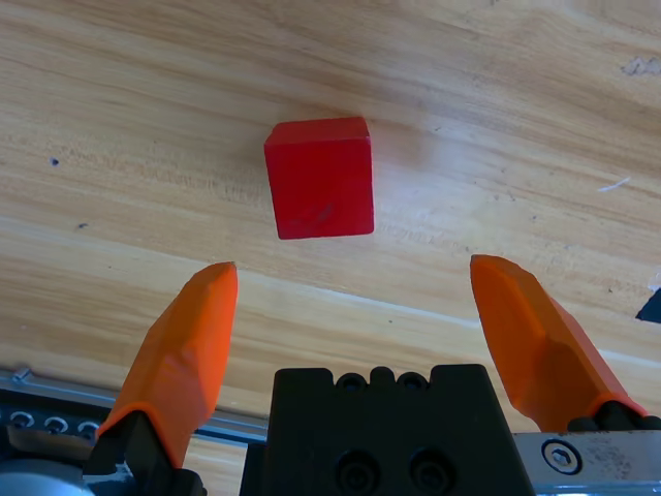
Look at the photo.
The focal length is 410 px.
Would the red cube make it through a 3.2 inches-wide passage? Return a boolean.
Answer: True
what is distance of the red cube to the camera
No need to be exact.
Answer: 6 inches
